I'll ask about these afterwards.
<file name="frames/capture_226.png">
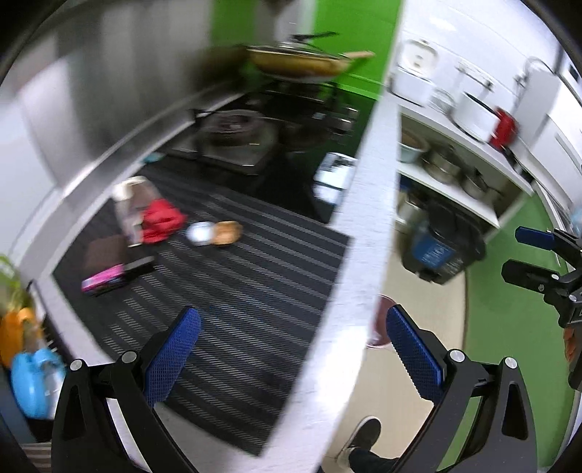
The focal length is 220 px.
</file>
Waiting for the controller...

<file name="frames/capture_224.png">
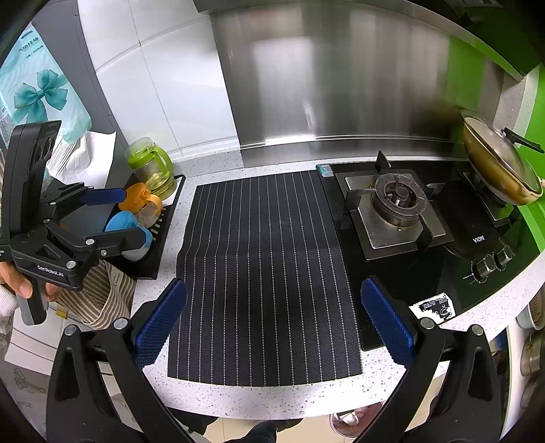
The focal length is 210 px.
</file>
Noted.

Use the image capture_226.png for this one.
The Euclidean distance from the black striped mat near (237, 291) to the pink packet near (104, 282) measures 7.2 in.
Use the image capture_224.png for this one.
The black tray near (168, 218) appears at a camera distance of 17.8 in.
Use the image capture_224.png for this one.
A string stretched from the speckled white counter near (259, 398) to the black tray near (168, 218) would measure 16.3 in.
